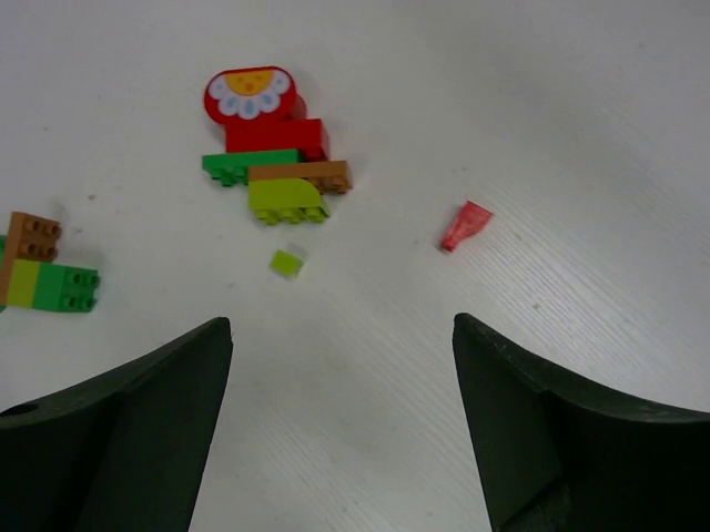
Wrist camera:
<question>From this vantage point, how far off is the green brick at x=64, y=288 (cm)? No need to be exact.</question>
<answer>Approx. 29 cm</answer>
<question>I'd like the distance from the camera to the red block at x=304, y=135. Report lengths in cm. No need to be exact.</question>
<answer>Approx. 28 cm</answer>
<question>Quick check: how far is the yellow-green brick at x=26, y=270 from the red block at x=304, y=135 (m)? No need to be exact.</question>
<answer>Approx. 0.21 m</answer>
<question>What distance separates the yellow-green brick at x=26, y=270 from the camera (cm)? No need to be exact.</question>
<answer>Approx. 29 cm</answer>
